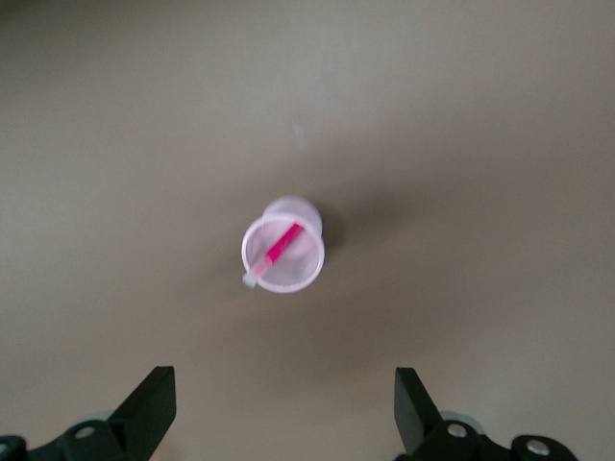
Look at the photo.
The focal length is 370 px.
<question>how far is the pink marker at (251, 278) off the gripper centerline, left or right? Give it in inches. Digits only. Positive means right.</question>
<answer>-2.1</answer>
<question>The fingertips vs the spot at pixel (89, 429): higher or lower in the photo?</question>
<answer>higher</answer>
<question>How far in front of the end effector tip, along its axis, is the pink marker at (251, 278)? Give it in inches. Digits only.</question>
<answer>9.5</answer>
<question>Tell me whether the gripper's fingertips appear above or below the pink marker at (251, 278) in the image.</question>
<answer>below</answer>
